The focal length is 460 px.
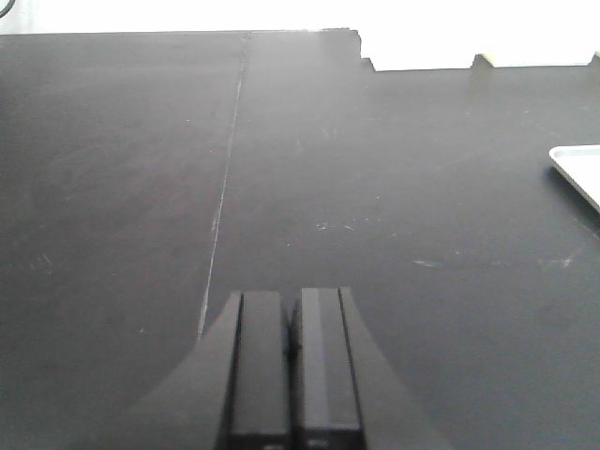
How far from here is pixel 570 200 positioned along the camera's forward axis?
1.230 feet

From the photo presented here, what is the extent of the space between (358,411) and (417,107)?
49.2cm

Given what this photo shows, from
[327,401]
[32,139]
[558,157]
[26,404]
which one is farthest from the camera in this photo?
[32,139]

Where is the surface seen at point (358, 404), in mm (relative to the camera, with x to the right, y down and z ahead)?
(11, 32, 75)

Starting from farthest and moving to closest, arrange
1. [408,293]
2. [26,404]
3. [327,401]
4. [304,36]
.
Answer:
[304,36] > [408,293] > [26,404] > [327,401]

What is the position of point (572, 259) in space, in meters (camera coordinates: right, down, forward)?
(0.193, 0.037, 0.318)

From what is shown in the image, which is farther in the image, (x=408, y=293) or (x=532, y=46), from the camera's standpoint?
(x=532, y=46)

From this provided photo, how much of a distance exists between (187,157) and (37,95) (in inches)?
10.10

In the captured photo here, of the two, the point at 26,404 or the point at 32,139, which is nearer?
the point at 26,404

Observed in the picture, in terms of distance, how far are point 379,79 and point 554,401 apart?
1.461 ft

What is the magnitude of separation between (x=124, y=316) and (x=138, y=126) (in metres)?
0.266

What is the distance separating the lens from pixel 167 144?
45.8cm

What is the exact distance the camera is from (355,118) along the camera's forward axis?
503 millimetres

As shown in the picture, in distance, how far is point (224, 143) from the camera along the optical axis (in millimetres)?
459

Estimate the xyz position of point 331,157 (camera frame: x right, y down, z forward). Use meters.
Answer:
(0.039, -0.044, 0.434)

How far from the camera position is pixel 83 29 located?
0.784m

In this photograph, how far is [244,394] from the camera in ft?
0.267

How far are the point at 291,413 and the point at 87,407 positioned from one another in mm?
198

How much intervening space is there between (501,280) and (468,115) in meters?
0.255

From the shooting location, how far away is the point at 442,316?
279 millimetres

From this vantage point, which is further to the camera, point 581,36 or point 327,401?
point 581,36

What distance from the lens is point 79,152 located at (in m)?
0.447

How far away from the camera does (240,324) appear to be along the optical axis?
0.099 metres
